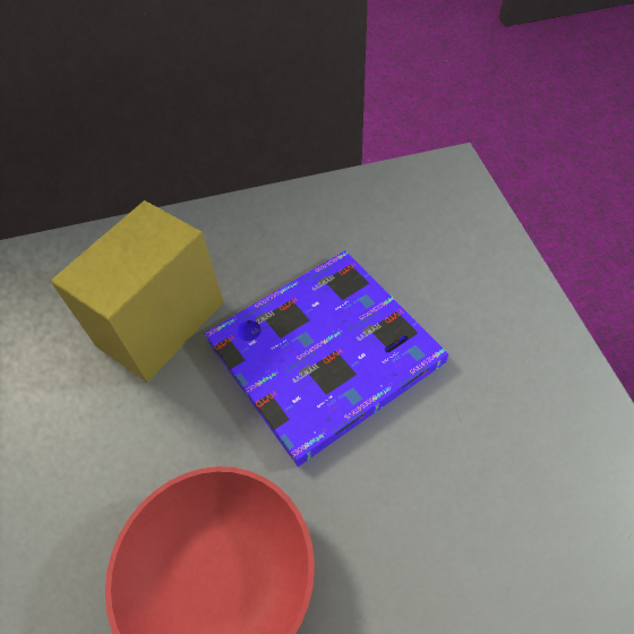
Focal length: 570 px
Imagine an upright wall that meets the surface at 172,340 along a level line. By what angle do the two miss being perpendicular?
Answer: 90 deg
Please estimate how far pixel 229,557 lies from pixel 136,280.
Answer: 16.7 cm
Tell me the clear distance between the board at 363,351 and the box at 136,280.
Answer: 1.2 cm
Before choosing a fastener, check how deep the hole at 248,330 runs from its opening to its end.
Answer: 0.8 cm
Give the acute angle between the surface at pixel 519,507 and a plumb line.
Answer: 90 deg
